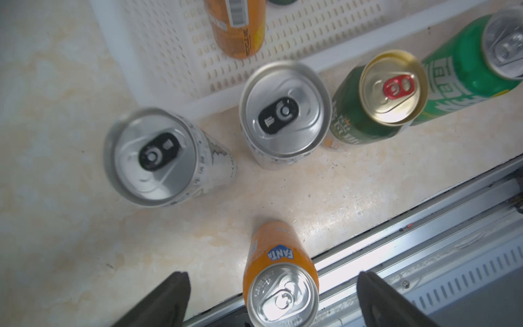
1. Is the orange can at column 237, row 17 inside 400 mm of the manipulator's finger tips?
Yes
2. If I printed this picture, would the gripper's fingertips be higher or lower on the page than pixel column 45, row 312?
Higher
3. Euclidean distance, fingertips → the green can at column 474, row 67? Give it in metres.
0.217
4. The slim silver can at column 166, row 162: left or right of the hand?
left
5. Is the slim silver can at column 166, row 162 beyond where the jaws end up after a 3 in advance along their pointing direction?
No
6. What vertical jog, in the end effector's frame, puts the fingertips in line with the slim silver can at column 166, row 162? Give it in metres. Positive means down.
-0.045
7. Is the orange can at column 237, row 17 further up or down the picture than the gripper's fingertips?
Up
